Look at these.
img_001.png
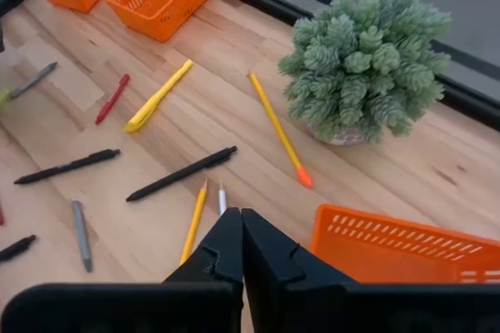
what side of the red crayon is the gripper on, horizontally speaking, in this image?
right
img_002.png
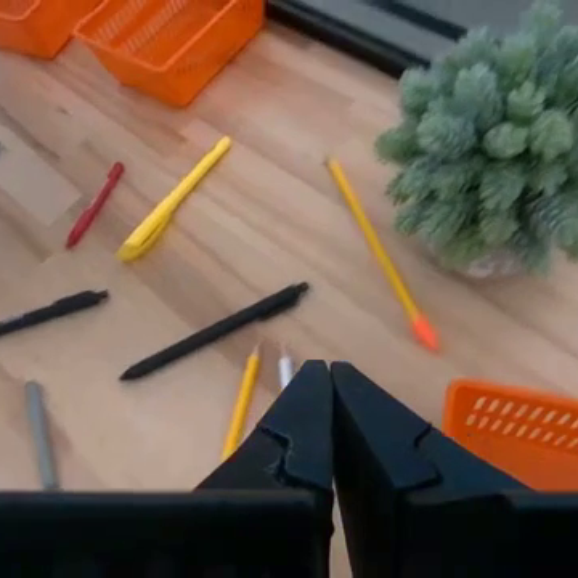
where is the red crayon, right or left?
left
